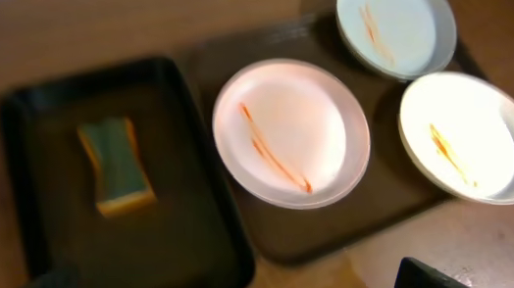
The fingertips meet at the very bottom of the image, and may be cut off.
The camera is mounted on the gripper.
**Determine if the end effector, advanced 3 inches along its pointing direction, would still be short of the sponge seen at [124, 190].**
yes

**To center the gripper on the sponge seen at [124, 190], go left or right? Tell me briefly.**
That's left.

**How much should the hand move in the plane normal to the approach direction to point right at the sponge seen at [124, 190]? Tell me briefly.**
Shift 4.5 inches left and 3.5 inches down.

